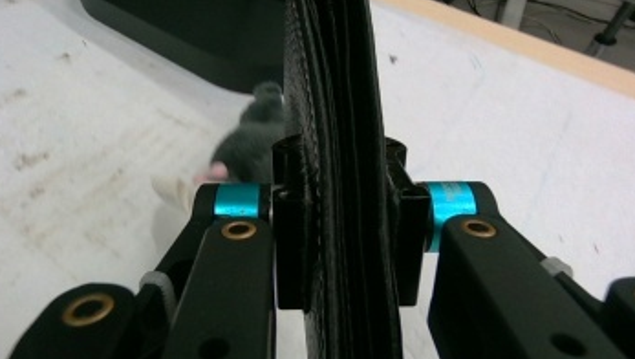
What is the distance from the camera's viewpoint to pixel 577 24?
1.657 metres

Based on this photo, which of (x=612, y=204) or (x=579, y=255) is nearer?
(x=579, y=255)

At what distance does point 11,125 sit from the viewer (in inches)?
10.79

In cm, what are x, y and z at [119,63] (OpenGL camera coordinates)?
(-16.3, 9.6, -32.3)

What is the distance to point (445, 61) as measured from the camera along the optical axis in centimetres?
35.0

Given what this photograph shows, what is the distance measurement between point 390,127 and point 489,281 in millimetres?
239

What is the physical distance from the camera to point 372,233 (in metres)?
0.083

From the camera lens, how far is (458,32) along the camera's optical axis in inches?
14.93

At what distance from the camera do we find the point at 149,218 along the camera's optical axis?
0.233 metres

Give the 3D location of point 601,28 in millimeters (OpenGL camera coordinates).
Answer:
(1137, 606, -1644)

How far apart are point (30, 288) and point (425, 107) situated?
283 mm

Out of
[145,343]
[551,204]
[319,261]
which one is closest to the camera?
[145,343]

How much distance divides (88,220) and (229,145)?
0.102 metres

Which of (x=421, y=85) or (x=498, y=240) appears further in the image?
(x=421, y=85)

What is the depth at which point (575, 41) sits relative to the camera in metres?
1.583

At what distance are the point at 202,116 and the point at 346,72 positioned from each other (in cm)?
22.1

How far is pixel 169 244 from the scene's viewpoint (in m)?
0.223

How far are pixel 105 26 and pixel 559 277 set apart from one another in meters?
0.400

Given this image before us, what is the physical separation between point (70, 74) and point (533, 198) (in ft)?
1.164

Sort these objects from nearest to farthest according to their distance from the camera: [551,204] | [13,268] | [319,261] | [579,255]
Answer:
[319,261] < [13,268] < [579,255] < [551,204]

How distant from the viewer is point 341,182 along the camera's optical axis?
0.086m

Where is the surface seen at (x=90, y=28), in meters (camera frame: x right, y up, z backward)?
(-0.204, 0.136, -0.352)

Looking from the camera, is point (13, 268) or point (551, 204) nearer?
point (13, 268)
